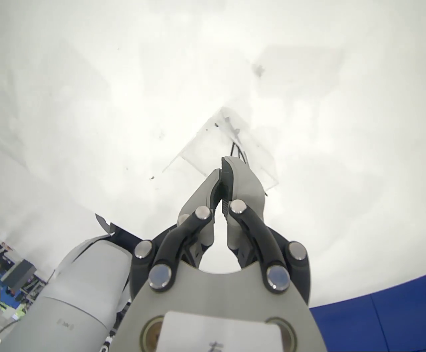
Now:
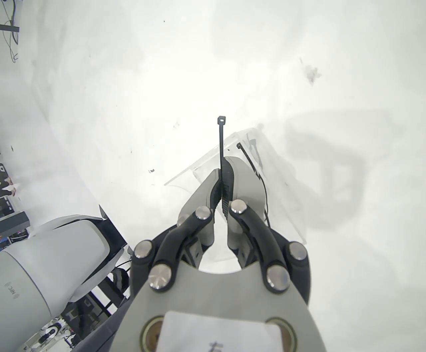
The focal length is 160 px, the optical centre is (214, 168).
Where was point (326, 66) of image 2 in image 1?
[265, 63]
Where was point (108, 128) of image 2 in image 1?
[96, 155]
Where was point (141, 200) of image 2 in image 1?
[150, 205]
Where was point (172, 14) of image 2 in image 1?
[124, 42]
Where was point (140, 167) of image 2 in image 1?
[140, 178]
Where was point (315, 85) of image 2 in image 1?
[261, 79]
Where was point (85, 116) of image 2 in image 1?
[67, 150]
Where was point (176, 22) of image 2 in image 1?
[130, 48]
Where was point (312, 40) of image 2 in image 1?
[250, 45]
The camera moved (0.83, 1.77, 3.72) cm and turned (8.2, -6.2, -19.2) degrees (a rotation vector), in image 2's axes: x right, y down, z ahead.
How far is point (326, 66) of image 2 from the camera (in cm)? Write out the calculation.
Match in image 1: (265, 63)
Lens distortion: too large to triangulate
Depth by eye ≈ 10.0 cm
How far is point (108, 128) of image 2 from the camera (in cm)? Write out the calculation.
Match in image 1: (96, 155)
Lens distortion: too large to triangulate
Depth by eye ≈ 23.0 cm
